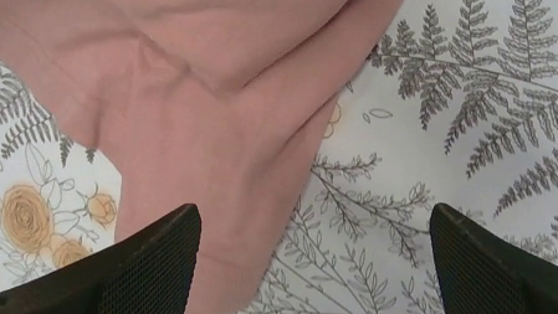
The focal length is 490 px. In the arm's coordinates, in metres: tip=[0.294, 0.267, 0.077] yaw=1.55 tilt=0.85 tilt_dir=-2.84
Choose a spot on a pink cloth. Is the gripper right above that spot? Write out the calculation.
Pink cloth: pixel (187, 0)
Spot straight below the gripper: (364, 187)
Error right in the picture ≈ -0.058 m
Error up in the picture ≈ 0.073 m
Picture right, in the arm's axes = (cos(yaw), sin(yaw)) = (cos(1.55), sin(1.55)) = (0.021, 1.000)
Picture up, in the arm's axes = (-sin(yaw), cos(yaw)) = (-1.000, 0.021)
Move = error right × picture right + error up × picture up = -0.058 × (0.021, 1.000) + 0.073 × (-1.000, 0.021) = (-0.074, -0.056) m
New position = tip + move = (0.294, 0.267) + (-0.074, -0.056) = (0.220, 0.211) m
Length of the move = √((-0.074)² + (-0.056)²) = 0.093 m
Lined up (within 0.02 m)? 0.093 ≥ 0.02, so no
